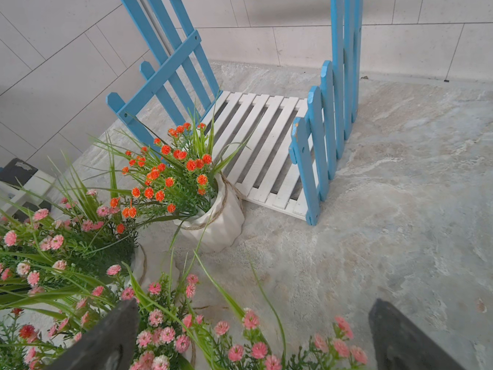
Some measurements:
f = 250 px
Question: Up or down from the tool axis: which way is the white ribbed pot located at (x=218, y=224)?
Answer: down

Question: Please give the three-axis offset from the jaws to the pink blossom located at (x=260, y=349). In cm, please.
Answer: right: 0.3; down: 7.0; forward: 2.6

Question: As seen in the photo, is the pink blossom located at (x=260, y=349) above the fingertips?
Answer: no

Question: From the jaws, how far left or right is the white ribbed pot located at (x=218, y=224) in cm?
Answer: left: 4.8

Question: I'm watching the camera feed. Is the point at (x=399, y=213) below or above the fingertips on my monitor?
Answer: above

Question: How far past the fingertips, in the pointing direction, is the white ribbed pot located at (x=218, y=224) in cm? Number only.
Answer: 19.3

